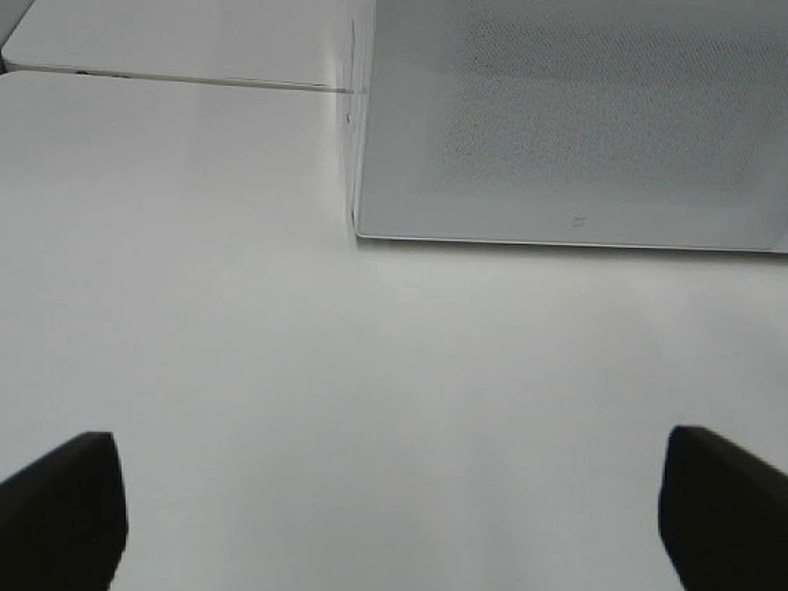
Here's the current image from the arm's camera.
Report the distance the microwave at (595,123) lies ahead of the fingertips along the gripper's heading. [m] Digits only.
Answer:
0.367
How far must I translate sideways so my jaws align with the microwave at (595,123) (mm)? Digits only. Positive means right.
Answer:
138
